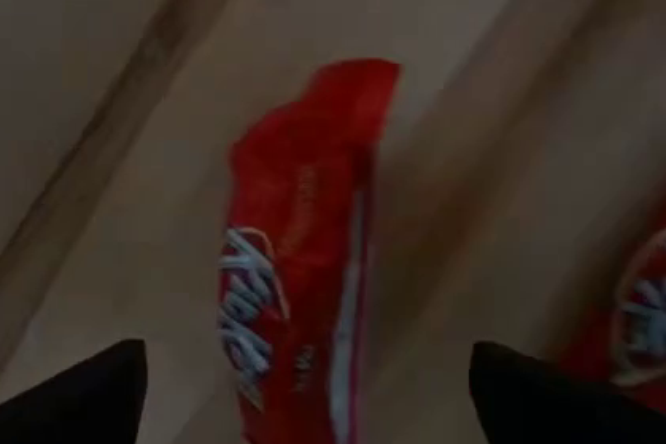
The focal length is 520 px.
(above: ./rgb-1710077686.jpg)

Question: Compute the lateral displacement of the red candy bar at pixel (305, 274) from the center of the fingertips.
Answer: 0.004 m to the left.

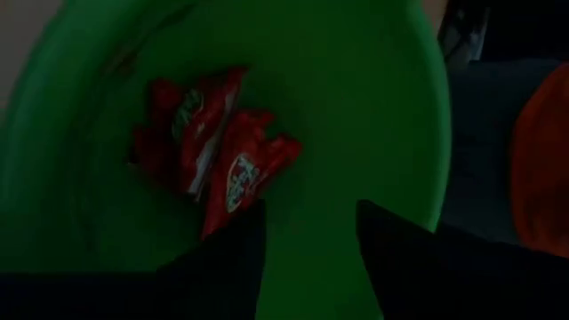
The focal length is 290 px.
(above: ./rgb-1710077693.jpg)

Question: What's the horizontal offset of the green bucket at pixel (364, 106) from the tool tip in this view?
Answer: 0.033 m to the right.

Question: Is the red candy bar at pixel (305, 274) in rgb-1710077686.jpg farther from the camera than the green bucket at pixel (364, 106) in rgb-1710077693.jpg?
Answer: No.

